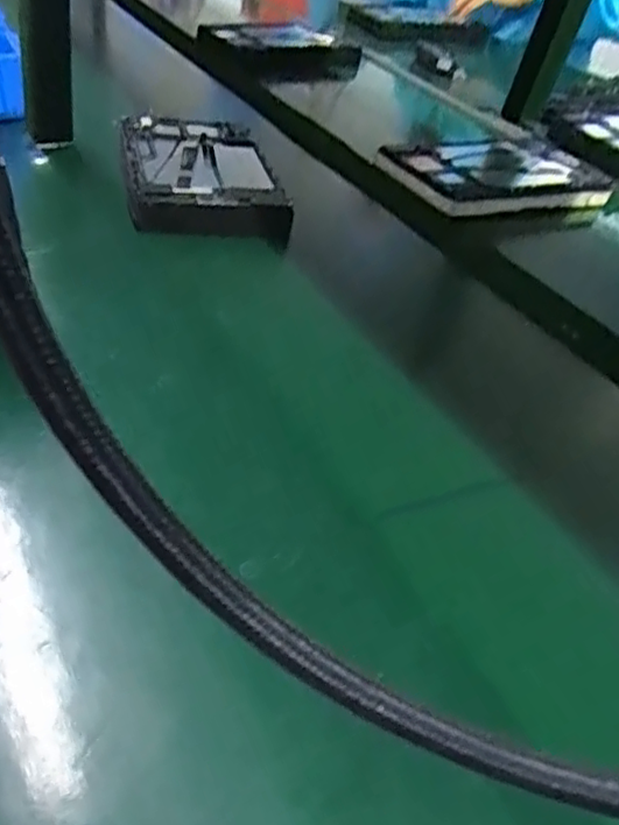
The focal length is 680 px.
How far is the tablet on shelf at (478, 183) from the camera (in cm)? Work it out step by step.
Opposite edges: (395, 180), (597, 169)
Real size ~ 24.4 cm
Apparent size = sqrt((597 - 395)**2 + (180 - 169)**2) = 202 px
Depth = focal length * real size / apparent size = 680 * 24.4 / 202 = 82.1 cm
